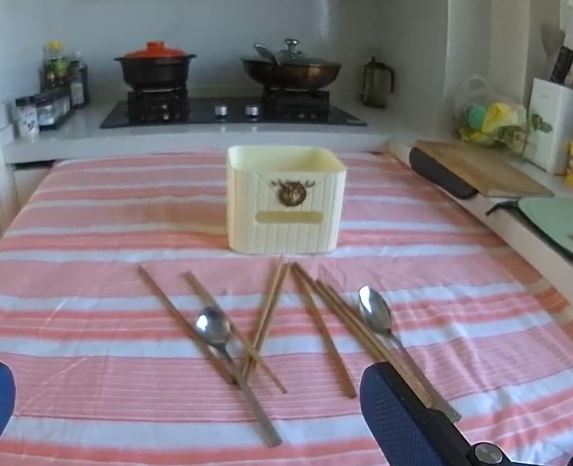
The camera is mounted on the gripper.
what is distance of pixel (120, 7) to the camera 124.0 cm
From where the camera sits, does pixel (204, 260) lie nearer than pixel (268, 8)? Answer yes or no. yes
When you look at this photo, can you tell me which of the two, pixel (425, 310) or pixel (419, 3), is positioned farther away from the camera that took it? pixel (419, 3)
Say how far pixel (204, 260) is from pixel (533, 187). 71.5 cm
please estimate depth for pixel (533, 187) 78.5 cm
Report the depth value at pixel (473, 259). 63.6 cm
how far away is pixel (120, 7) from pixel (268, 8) 54.3 cm
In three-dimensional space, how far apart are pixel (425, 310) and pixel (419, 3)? 113.3 cm
